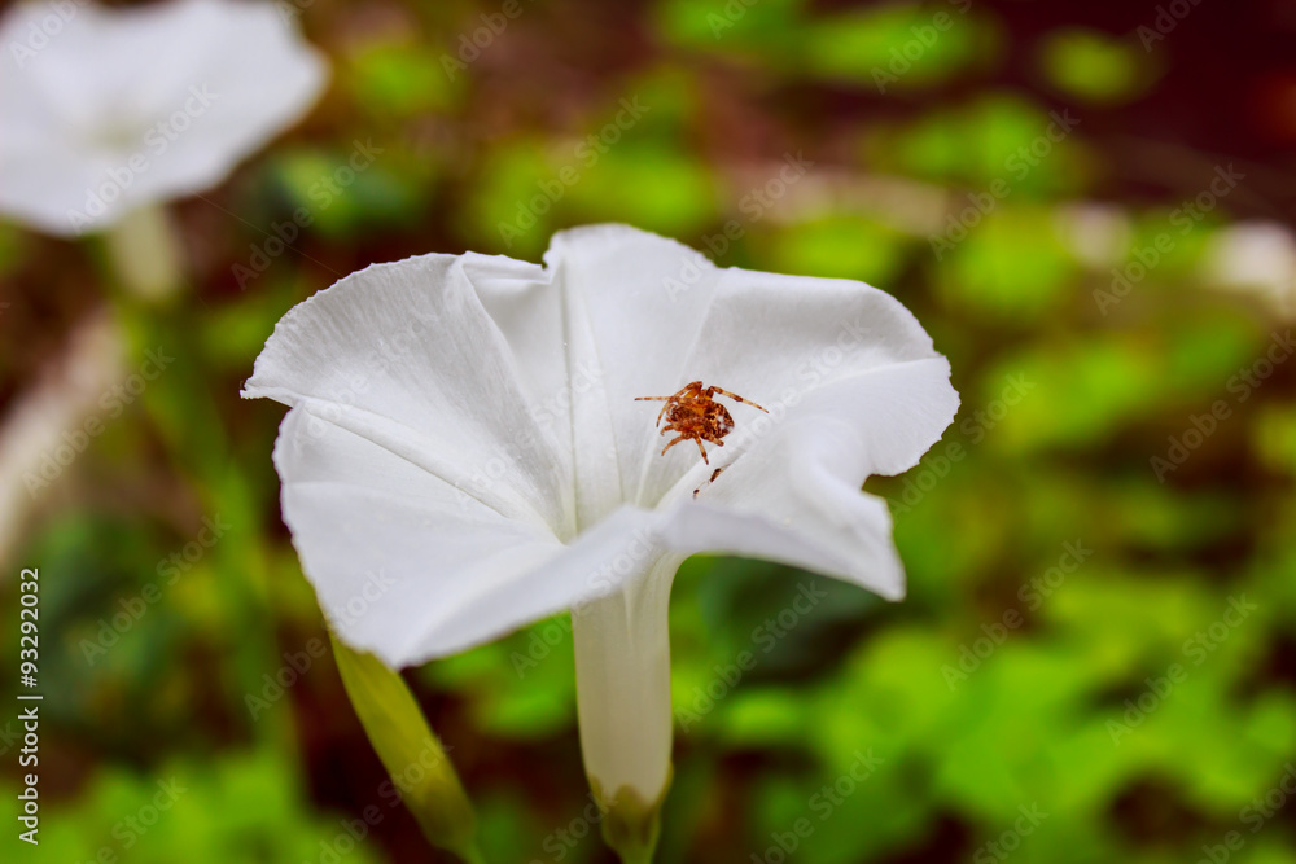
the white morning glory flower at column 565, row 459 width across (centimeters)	5.9
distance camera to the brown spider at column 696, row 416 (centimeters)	16.0
